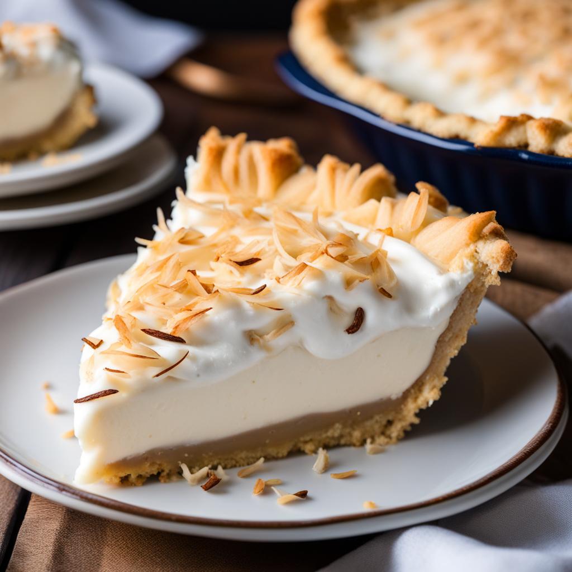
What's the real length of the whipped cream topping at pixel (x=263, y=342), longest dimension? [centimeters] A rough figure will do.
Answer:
12
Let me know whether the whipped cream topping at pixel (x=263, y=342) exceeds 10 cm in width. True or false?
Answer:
false
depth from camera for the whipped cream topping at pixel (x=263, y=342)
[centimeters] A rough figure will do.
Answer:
37
